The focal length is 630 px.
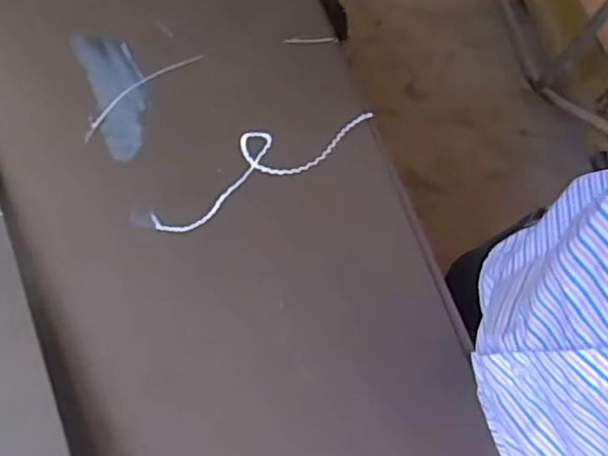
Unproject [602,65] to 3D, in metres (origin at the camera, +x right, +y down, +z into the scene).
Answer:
(0.668, -0.363, 1.425)

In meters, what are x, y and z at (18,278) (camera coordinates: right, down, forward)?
(-0.248, 0.044, 0.551)

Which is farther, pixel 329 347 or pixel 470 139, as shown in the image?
pixel 470 139

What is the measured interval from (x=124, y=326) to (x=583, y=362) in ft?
1.265

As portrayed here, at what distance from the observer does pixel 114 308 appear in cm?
56.9

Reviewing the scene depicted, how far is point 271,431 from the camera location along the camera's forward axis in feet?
1.868

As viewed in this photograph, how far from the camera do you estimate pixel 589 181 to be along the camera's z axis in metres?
0.526

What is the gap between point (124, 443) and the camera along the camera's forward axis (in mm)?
526

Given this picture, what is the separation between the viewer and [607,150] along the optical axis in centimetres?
147.9

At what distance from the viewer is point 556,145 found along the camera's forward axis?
168.3cm

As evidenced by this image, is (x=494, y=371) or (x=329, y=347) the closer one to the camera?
(x=494, y=371)

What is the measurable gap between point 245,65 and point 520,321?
0.468m

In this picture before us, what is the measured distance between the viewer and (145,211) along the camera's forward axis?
24.95 inches

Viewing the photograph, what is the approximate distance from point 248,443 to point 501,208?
1191 millimetres

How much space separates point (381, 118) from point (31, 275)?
51.08 inches

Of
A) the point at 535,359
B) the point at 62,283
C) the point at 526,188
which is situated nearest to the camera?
the point at 535,359

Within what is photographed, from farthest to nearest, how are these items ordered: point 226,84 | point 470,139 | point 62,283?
point 470,139 → point 226,84 → point 62,283

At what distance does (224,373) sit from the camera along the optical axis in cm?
57.8

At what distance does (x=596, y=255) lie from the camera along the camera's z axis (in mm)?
342

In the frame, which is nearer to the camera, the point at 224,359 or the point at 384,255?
the point at 224,359

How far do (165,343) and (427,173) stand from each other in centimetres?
119.7

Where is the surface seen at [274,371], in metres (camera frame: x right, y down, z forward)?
(-0.028, 0.134, 0.590)

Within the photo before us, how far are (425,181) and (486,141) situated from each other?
313 millimetres
